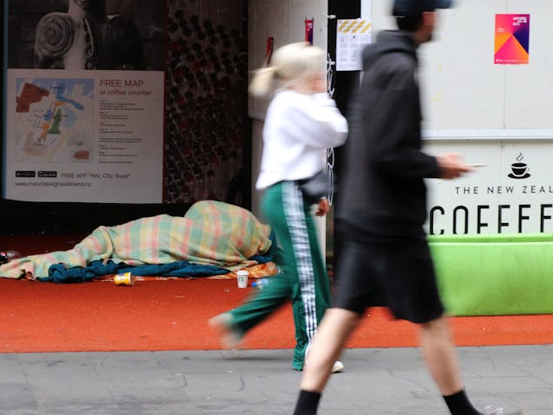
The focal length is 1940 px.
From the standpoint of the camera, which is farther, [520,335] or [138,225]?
[138,225]

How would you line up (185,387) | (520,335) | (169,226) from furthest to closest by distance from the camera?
(169,226) > (520,335) > (185,387)

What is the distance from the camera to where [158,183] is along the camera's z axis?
19992 millimetres

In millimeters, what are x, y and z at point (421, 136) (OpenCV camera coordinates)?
(545, -268, 7292)

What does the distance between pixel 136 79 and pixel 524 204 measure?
6131mm

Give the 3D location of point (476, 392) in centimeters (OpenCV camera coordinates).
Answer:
(102, 95, 989)

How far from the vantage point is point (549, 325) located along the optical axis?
13.0 metres

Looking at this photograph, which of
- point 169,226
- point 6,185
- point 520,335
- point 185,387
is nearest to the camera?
point 185,387

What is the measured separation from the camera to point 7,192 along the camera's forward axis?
64.7ft

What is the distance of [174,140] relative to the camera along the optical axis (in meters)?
20.0

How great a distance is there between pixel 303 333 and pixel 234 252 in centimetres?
606

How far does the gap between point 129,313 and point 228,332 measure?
11.0 ft

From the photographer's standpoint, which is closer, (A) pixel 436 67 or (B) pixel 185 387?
(B) pixel 185 387

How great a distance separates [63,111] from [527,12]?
6.58 metres

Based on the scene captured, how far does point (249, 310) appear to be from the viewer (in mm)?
10088

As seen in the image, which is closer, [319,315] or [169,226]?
[319,315]

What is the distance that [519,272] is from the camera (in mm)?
13378

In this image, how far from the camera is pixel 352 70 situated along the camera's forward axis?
14.4 meters

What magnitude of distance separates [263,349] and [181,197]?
872 centimetres

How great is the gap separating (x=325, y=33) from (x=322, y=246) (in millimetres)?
1659

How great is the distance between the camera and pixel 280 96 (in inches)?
392

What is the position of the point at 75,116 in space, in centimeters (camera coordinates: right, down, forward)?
(-204, -92, 1966)

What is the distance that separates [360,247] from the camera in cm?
754
